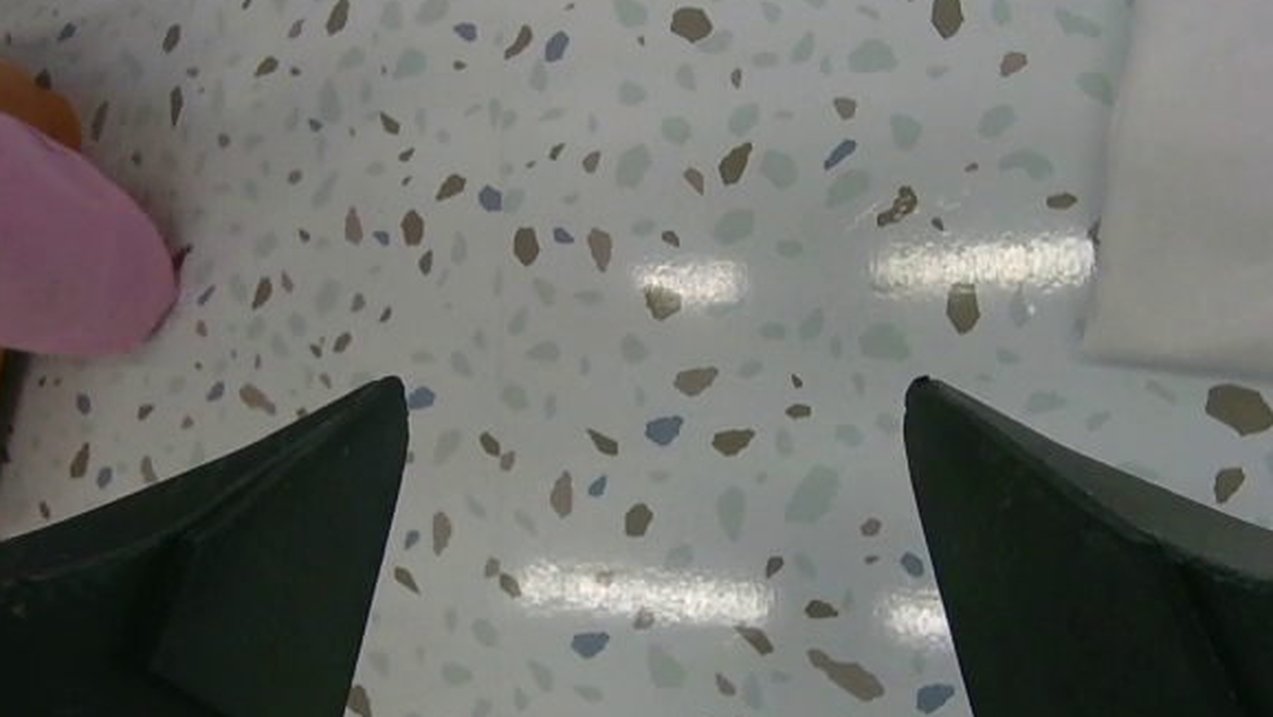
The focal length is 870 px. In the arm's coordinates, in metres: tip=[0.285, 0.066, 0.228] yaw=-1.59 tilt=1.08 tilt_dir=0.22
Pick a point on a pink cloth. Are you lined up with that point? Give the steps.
Pink cloth: at (56, 267)
Going straight down, the gripper lands at: (887, 418)
Error right in the image ≈ -0.397 m
Error up in the image ≈ 0.078 m
Image right, in the arm's axes = (cos(yaw), sin(yaw)) = (cos(-1.59), sin(-1.59)) = (-0.019, -1.000)
Image up, in the arm's axes = (-sin(yaw), cos(yaw)) = (1.000, -0.019)
Move = error right · image right + error up · image up = -0.397 · (-0.019, -1.000) + 0.078 · (1.000, -0.019) = (0.086, 0.396) m
Target = tip + move = (0.285, 0.066) + (0.086, 0.396) = (0.371, 0.462) m
Distance to move = √(0.086² + 0.396²) = 0.405 m
Lined up (within 0.02 m)? 0.405 ≥ 0.02, so no
